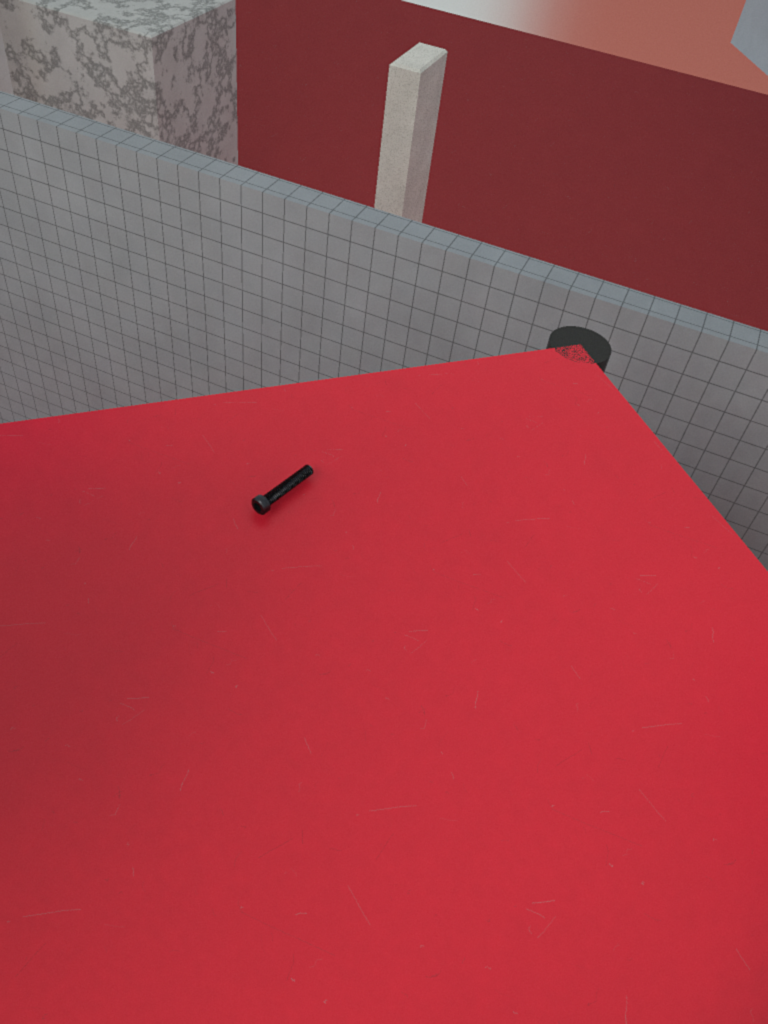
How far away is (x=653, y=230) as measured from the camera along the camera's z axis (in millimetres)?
2801

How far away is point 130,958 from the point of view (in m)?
0.135

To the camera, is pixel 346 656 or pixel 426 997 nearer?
pixel 426 997

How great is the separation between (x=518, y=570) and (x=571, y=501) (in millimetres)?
29

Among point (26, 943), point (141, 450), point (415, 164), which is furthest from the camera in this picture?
point (415, 164)

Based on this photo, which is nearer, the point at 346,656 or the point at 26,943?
the point at 26,943

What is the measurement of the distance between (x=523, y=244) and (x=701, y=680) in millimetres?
2631

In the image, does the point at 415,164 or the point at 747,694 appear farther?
the point at 415,164

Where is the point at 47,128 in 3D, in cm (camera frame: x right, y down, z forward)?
(-19.8, -22.6, 50.5)

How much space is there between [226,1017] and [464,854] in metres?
0.047

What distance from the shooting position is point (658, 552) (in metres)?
0.209

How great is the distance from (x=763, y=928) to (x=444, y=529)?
103 millimetres

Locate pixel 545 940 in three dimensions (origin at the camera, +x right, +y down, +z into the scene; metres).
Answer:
(0.027, 0.072, 0.144)

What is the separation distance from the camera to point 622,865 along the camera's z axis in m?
0.154

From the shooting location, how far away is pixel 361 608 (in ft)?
0.614

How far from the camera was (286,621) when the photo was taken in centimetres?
18.3

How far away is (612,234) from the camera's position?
275.1 centimetres

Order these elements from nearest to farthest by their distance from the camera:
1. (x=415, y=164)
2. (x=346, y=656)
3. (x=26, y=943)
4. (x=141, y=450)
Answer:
1. (x=26, y=943)
2. (x=346, y=656)
3. (x=141, y=450)
4. (x=415, y=164)

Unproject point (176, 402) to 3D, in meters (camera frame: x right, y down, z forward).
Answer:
(-0.055, -0.029, 0.227)

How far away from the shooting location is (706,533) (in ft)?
0.706

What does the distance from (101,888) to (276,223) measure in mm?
409

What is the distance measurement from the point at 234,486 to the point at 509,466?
7.1 cm

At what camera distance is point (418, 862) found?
0.494ft
